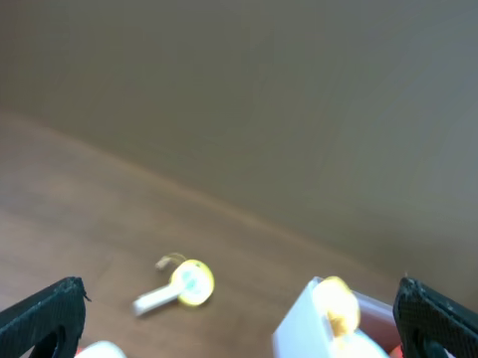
| the yellow disc rattle at (188, 288) depth along approach from the gripper tips (mm) | 205 |
| hand lateral shift for the yellow disc rattle at (188, 288) (mm) | 61 to the left |
